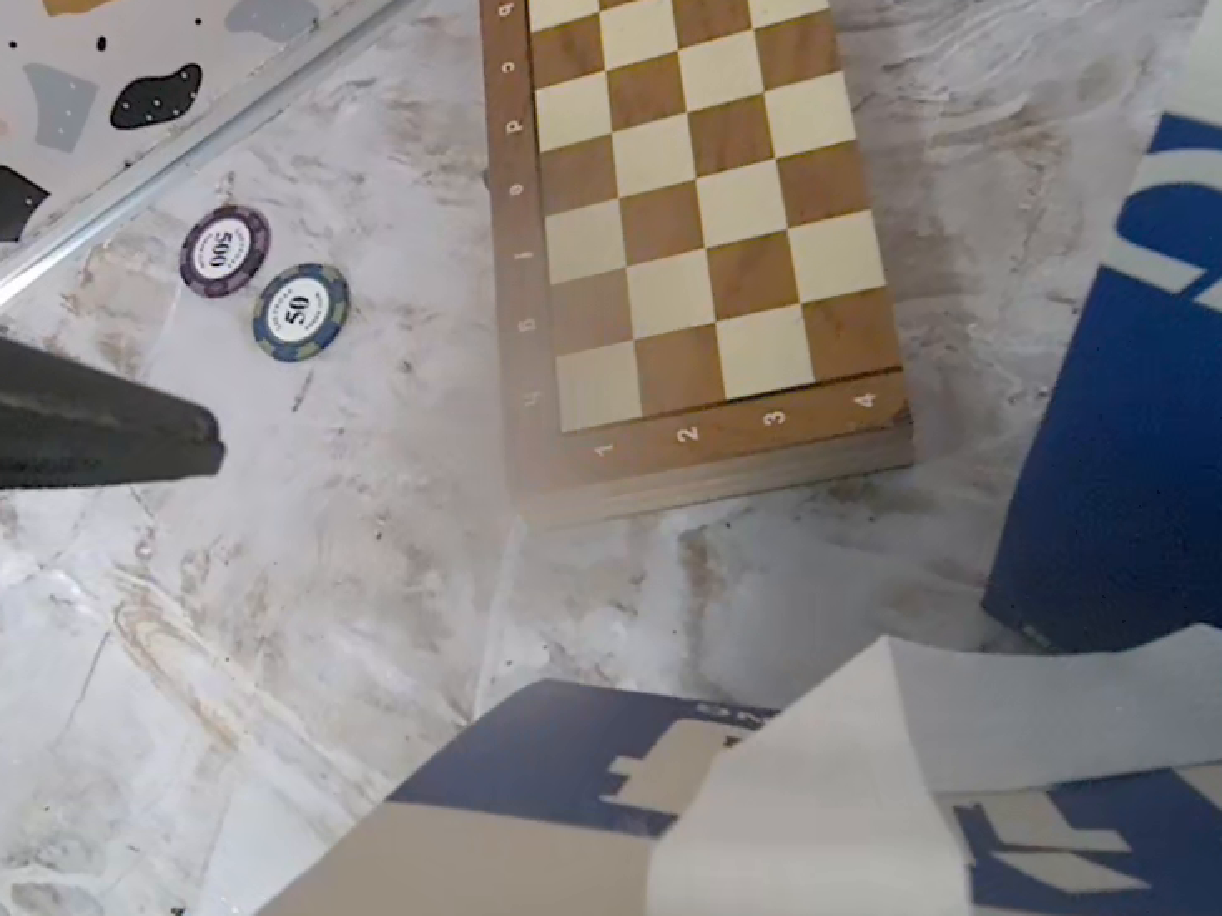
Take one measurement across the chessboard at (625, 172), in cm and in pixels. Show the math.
Physical size ~ 11.7 cm
Edges: (493, 196), (853, 132)
Apparent size = sqrt((853 - 493)**2 + (196 - 132)**2) = 366 px
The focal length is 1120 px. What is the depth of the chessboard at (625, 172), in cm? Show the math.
Depth = focal length * physical size / apparent size = 1120 * 11.7 / 366 = 35.8 cm
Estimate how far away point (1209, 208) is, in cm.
15.9
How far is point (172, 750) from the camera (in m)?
0.39
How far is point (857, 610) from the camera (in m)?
0.33
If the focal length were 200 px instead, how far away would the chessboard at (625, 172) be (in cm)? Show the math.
Depth = focal length * physical size / apparent size = 200 * 11.7 / 366 = 6.4 cm
